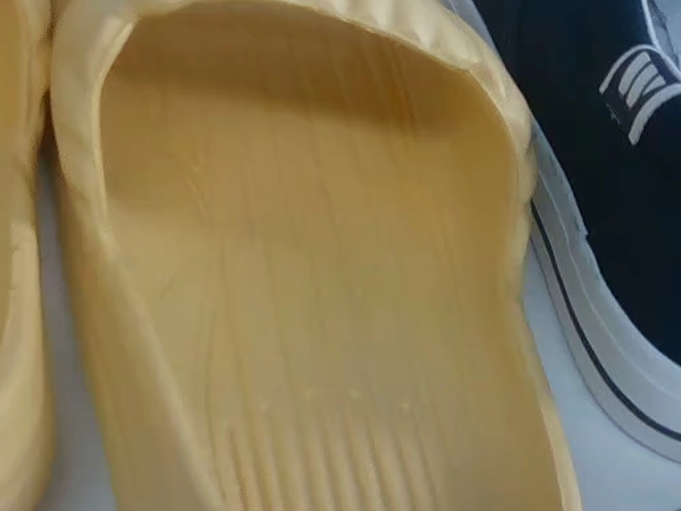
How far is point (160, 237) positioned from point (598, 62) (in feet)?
0.333

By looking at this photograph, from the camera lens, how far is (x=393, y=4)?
23.4 cm

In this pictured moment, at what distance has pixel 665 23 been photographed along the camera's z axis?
0.294 m

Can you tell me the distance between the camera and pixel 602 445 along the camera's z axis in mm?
249

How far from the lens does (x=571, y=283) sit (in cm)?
26.7

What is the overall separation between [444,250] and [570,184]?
0.035 m

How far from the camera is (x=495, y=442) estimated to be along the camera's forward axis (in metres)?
0.224

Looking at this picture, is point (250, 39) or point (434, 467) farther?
point (250, 39)

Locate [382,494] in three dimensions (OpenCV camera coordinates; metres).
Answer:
(0.008, 0.043, 0.213)

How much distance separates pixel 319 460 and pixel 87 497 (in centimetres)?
4.2

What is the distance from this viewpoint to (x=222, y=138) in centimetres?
27.1

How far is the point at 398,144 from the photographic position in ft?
0.894

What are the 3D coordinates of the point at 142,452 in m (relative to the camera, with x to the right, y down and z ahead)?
(-0.033, 0.033, 0.200)

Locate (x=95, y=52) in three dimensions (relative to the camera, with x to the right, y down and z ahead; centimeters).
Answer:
(-4.4, -3.6, 21.9)

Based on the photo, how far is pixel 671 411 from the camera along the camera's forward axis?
0.243 metres

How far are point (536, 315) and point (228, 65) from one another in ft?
0.301

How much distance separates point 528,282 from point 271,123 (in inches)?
2.78

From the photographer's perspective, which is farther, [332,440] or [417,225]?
[417,225]

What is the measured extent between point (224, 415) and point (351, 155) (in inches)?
3.12

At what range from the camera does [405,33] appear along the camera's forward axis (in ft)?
0.761
